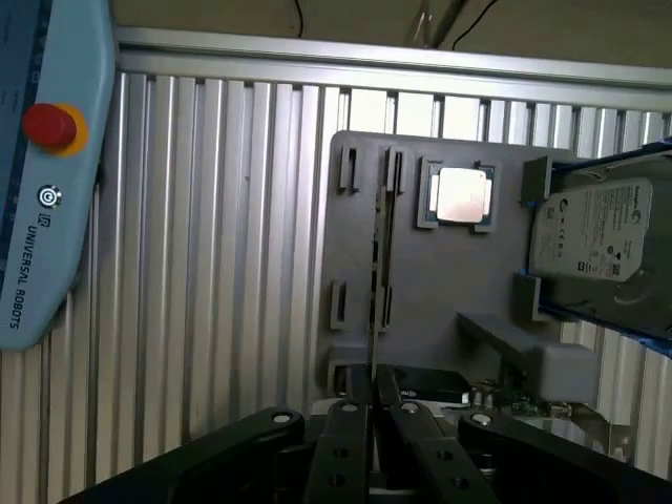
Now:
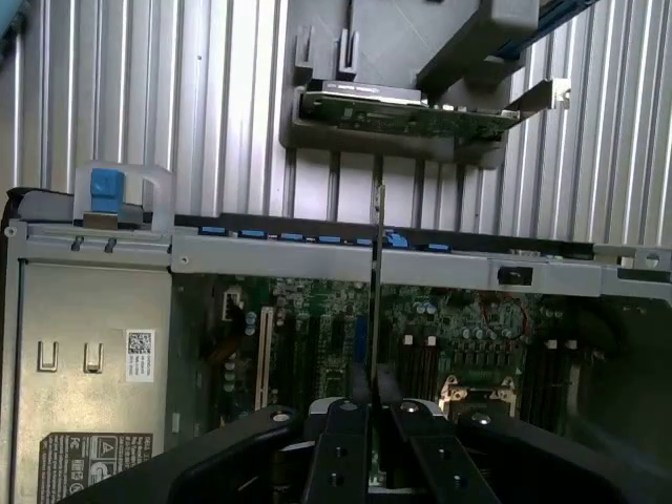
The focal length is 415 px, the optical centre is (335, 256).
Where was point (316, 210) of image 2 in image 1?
hidden
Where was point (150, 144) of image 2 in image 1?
[189, 392]
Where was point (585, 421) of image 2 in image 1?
out of view
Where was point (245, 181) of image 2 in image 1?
hidden
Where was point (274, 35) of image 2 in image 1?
[310, 278]
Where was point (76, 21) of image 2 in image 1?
[119, 278]
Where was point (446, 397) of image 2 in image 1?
out of view
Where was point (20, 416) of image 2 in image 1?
out of view
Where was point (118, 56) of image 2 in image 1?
[158, 309]
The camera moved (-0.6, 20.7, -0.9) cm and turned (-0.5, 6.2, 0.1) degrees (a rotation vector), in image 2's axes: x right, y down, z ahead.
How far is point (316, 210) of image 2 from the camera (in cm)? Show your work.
Same point in image 1: hidden, so can't triangulate
Depth by eye: about 36.9 cm
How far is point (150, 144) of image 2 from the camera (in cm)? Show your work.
Same point in image 1: (189, 392)
Lens distortion: small
Without the rotation = (189, 392) rotated by (0.5, -6.2, -0.1) degrees = (137, 394)
Disparity in y = 394 - 144 = 250 px
Pixels from centre = 394 - 256 = 138 px
Depth = (focal length * move down - pixels from centre * move ahead) / disparity = (415 * 20.7 - 138 * (-0.9)) / 250 = (8590.5 - (-124.2)) / 250 = 8714.7 / 250 = 34.9 cm
